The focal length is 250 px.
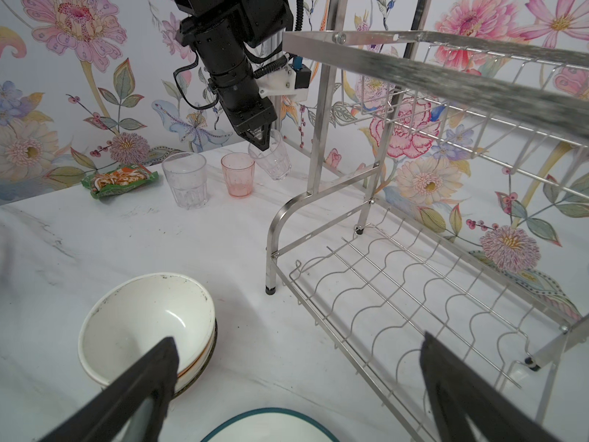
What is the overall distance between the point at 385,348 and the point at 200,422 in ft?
0.808

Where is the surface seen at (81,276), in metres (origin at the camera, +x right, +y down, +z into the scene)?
(-0.337, 0.082, 0.398)

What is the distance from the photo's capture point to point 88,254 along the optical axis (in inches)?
16.91

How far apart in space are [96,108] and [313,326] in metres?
0.649

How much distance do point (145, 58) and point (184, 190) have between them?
13.06 inches

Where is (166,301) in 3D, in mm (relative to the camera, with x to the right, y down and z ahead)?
(-153, 89, 301)

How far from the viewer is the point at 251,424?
26.1 cm

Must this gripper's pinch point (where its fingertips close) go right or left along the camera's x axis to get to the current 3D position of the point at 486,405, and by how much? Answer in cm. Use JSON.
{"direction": "right", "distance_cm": 4.9}

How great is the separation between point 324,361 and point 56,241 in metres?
0.493

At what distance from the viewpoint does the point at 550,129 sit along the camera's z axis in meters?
0.094

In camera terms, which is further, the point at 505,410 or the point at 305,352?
the point at 305,352

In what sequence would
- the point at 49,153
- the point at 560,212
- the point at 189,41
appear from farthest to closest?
the point at 49,153
the point at 560,212
the point at 189,41

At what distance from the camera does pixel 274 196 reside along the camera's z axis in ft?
1.949

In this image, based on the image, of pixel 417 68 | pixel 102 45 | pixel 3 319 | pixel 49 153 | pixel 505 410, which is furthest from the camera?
pixel 49 153

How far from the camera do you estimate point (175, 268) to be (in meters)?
0.424

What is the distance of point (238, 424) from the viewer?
26.0 cm

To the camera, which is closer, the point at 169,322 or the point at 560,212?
the point at 169,322

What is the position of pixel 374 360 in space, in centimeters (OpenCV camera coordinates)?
(10.8, 17.5, 34.3)

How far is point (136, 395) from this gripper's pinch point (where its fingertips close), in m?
0.051

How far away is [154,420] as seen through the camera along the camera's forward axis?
0.275 ft

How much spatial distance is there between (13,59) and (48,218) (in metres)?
0.281

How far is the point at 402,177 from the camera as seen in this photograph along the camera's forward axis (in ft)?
1.962

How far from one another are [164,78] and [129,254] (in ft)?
1.415

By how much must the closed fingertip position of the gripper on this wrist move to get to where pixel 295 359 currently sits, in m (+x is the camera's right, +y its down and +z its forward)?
(0.002, 0.125, 0.240)

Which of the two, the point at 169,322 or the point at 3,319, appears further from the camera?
the point at 3,319

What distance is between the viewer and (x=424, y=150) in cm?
53.9

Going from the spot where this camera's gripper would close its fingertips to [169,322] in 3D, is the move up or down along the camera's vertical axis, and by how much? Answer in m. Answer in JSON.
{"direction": "down", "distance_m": 0.065}
